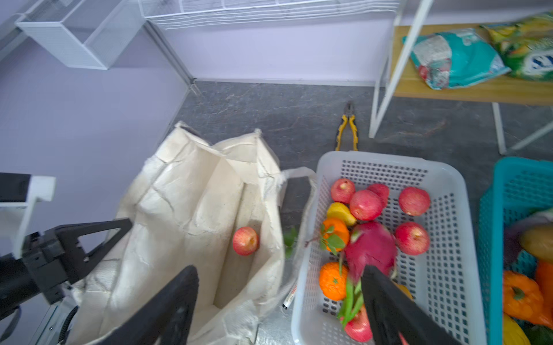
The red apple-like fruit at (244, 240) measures 6cm across.
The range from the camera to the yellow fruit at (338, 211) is 42cm.
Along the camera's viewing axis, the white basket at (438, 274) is 35cm out.
